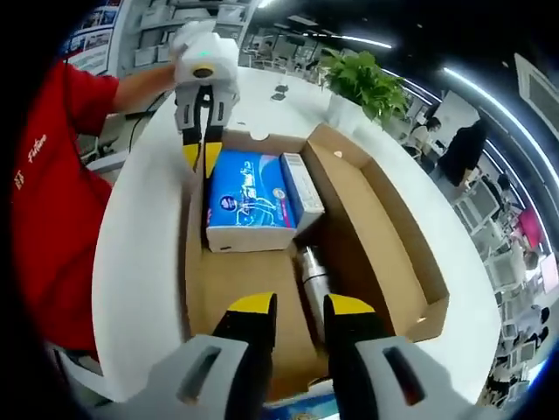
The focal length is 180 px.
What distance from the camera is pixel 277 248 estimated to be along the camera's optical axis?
23.5 cm

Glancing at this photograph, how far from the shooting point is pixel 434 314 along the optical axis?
147mm

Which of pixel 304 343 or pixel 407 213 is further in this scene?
pixel 407 213

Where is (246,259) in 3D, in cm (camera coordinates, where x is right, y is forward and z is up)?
(-5.8, 21.6, -5.7)

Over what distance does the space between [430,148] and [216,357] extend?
3375 mm

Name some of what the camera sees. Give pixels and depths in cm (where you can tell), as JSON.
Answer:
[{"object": "red shirt", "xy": [48, 185]}, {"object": "potted plant", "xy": [360, 78], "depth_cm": 46.5}, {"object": "soft blue tissue pack", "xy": [249, 199], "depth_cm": 20.3}, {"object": "open cardboard shoe box", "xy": [396, 236], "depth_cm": 26.8}, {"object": "narrow white carton", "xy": [302, 185], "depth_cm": 23.9}, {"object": "silver cylinder", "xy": [314, 284], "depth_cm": 19.8}]

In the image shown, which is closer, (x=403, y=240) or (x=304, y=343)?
(x=304, y=343)

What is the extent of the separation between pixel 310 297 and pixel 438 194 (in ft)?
2.877

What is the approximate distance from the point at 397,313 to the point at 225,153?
291 mm

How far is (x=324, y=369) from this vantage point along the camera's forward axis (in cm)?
15.0

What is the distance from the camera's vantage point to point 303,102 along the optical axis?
2.478 ft

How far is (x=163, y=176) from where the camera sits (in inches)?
9.95

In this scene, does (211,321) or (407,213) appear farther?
(407,213)

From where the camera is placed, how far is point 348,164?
33.2 centimetres

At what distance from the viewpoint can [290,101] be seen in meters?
0.695

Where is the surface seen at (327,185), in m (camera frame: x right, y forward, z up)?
(0.042, 0.225, 0.035)

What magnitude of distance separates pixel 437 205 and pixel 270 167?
720 millimetres

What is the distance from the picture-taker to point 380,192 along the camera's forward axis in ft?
1.046
